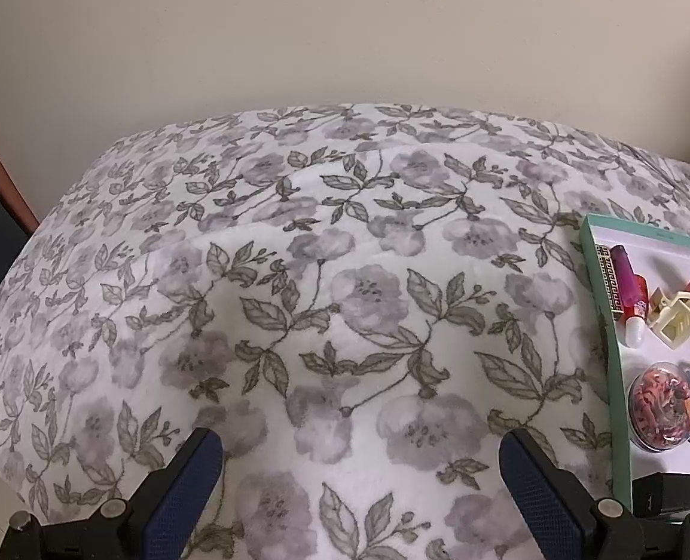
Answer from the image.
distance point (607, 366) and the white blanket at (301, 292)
Around 27.9 centimeters
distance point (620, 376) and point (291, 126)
Around 54.3 centimeters
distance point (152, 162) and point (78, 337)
Around 36.2 centimeters
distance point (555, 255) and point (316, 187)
Around 27.9 centimeters
